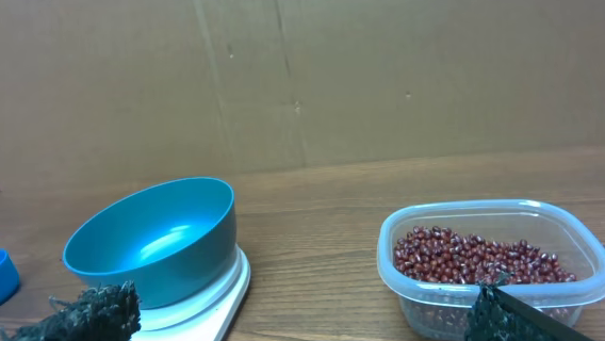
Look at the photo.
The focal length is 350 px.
* **closer to viewer the surface at (595, 31) vs the surface at (172, 295):** The surface at (172, 295).
* **the surface at (415, 306) observed depth:** 26.0 centimetres.
* **the surface at (430, 187) distance to camera:** 50.7 centimetres.
* **camera-nearest of the surface at (435, 132) and the surface at (464, 303):** The surface at (464, 303).
* **viewer distance to the surface at (593, 216):** 37.9 centimetres.
